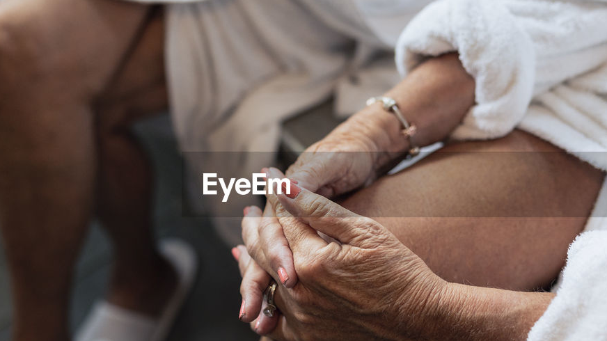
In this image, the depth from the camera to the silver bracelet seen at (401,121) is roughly 68 centimeters.
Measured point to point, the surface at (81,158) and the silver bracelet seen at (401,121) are 37 centimeters apart.
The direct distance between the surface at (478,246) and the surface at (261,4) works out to 40 centimeters.
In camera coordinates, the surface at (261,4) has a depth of 87 centimeters.
